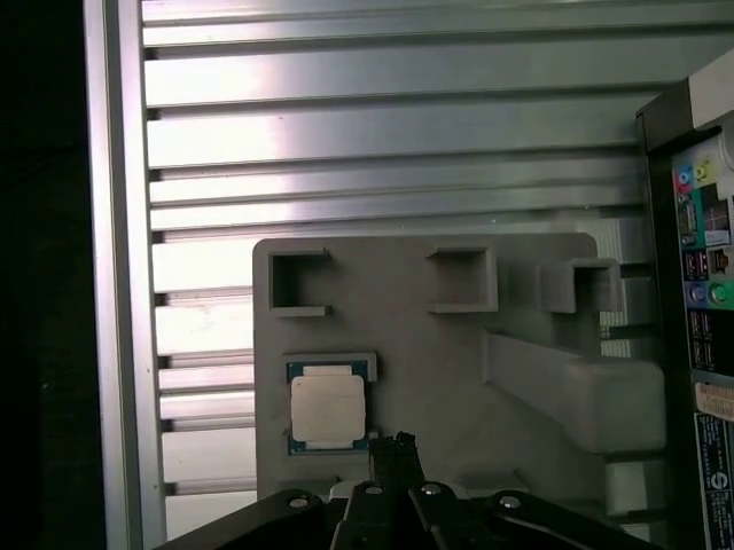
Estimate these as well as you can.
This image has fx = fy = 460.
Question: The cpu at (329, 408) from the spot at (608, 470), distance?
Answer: 184 millimetres

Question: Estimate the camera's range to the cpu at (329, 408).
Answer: 265 millimetres

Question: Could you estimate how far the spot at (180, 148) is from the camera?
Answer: 291 millimetres

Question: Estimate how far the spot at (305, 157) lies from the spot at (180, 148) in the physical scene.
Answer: 81 millimetres

